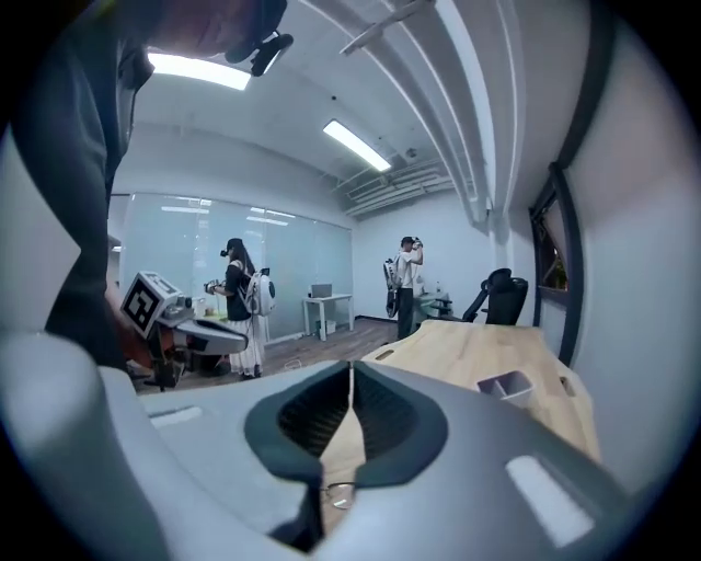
> Distance of the spot at (434, 316) from camera < 2 m?
No.
> Let me know the depth of the spot at (470, 275). Give it in meters. Number only.
2.68
> Tell me the distance from the viewpoint to the spot at (428, 174). Give it in meters. Number only.
2.77
> Estimate how far from the lens the spot at (272, 273) is. Give it in meters. Number only.
2.86
> Camera distance of the spot at (301, 294)? Give it in meters. Number only.
3.28
